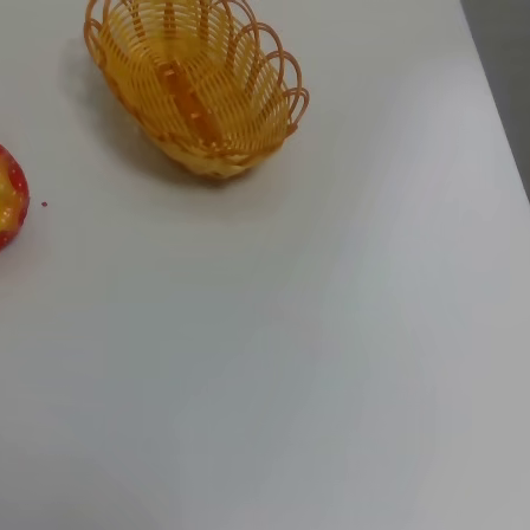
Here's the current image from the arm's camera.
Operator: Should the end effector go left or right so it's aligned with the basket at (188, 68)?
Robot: Hmm, left.
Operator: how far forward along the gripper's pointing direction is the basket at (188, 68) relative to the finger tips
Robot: Roughly 43.8 centimetres.
